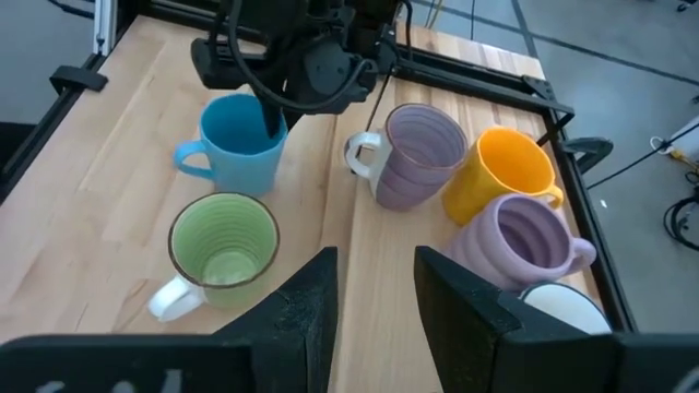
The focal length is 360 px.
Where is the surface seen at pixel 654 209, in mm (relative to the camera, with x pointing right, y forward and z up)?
(1609, 1826, -56)

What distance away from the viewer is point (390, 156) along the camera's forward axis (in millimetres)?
346

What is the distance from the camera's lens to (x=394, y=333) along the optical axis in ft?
1.14

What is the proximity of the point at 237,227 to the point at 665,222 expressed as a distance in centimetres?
225.9

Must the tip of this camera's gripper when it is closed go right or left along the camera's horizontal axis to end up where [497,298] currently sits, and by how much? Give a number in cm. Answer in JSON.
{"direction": "right", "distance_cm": 1.9}

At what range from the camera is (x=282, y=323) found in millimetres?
61

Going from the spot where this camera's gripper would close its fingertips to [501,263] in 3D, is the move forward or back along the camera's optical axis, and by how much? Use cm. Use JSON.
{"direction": "forward", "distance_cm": 19.4}

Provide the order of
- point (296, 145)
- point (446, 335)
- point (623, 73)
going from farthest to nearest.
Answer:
1. point (623, 73)
2. point (296, 145)
3. point (446, 335)

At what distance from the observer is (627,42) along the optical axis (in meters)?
2.83

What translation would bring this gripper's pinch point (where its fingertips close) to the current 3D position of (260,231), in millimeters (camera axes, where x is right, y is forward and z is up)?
(-92, 226, -13)

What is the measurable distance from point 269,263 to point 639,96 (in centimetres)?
308.1

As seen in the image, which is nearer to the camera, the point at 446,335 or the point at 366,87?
the point at 446,335

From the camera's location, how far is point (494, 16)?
2.59m

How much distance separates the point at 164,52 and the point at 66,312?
38.5cm

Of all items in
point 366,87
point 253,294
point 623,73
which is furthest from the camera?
point 623,73

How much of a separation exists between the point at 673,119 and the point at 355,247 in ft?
9.87

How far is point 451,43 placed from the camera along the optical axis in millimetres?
714

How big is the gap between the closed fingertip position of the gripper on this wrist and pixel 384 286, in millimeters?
272

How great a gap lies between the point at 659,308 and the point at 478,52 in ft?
4.97

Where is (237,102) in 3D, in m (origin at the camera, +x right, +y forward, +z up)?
(-0.119, 0.386, 0.105)

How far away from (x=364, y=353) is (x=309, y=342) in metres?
0.29

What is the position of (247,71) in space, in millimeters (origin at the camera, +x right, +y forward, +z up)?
(-81, 288, 103)

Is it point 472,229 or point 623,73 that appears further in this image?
point 623,73

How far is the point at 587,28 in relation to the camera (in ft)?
9.18

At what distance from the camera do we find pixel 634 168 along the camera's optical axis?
197.5 centimetres

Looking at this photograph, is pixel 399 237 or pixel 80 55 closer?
pixel 399 237

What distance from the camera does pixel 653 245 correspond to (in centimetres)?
168.1
